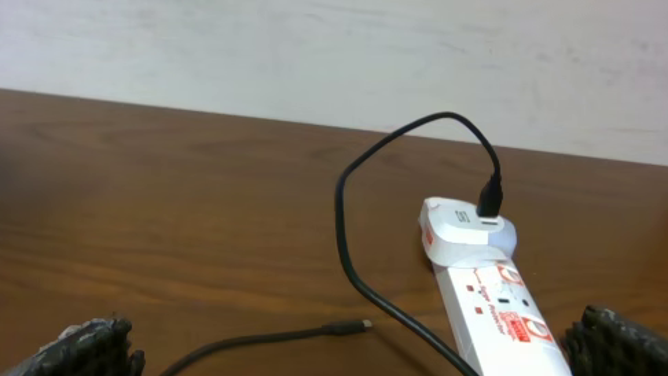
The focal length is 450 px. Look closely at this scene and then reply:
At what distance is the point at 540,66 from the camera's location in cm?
56.6

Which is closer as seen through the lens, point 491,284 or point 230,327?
point 230,327

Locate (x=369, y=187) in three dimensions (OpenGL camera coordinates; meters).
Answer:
(0.038, 0.001, -0.486)

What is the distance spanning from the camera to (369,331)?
0.313m

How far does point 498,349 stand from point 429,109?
37.7 cm

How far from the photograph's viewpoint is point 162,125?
22.01 inches

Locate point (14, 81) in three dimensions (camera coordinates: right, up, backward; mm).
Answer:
(-419, 140, -587)

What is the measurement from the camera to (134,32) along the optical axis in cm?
55.2

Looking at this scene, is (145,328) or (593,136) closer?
(145,328)

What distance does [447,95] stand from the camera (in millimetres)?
585

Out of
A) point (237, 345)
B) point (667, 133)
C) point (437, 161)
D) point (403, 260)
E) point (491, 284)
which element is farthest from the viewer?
point (667, 133)

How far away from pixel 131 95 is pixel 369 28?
323 mm

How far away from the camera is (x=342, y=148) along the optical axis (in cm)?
55.9

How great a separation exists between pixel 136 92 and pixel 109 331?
0.566 meters

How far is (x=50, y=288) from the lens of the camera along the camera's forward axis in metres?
0.315

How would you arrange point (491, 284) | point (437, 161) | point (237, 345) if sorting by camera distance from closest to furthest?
point (237, 345), point (491, 284), point (437, 161)

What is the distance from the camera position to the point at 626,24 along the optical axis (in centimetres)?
53.9

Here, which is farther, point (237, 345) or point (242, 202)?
point (242, 202)

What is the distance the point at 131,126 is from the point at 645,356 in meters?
0.569

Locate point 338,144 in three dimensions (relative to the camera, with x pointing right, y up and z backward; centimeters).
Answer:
(0.7, 5.5, -56.9)

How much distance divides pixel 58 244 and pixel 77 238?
0.048 feet

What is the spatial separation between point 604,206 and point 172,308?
47.5cm

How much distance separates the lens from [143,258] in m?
0.351
